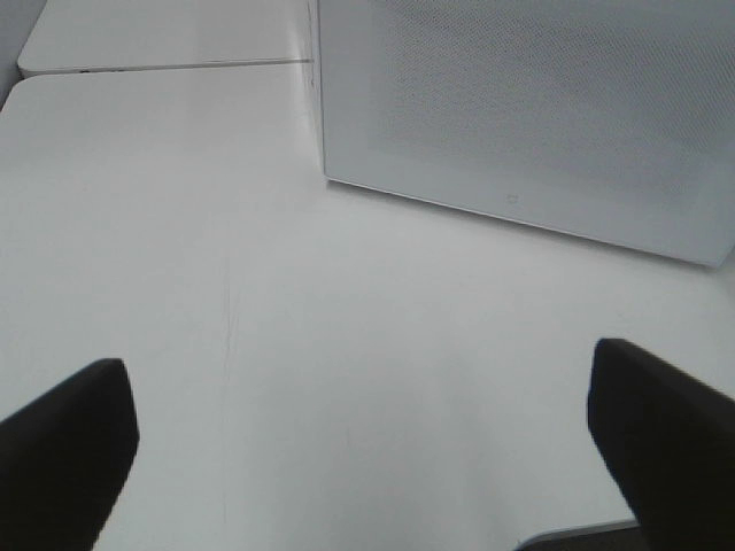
Prompt: Check which of the swung door at (530, 105) and pixel (203, 511) is farther from the camera.
Response: the swung door at (530, 105)

Prompt: Check which of pixel (366, 335) and pixel (123, 29) is farther from the camera.
Response: pixel (123, 29)

Prompt: Check which of pixel (64, 94) and pixel (224, 358) is farther from the camera.
Response: pixel (64, 94)

Prompt: Check which of pixel (91, 481) and pixel (536, 476) is farther from the camera.
Response: pixel (536, 476)

